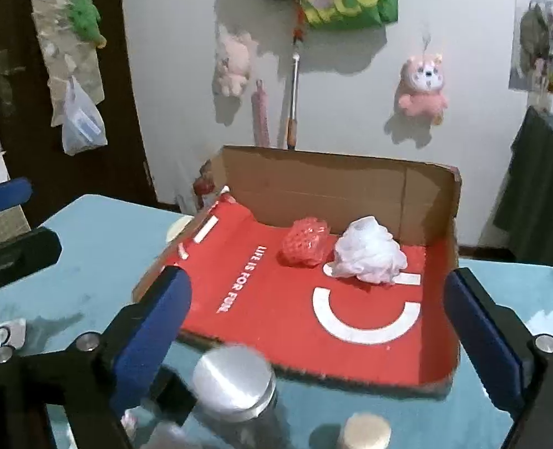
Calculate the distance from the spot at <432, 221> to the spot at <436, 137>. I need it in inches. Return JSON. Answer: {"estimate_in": 34.9}
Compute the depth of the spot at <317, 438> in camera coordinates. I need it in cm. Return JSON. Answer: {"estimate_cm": 28.1}
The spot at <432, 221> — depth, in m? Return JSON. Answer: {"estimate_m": 0.454}
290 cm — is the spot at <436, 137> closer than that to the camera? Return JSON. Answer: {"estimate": true}
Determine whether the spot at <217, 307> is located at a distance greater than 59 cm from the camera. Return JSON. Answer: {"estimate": false}
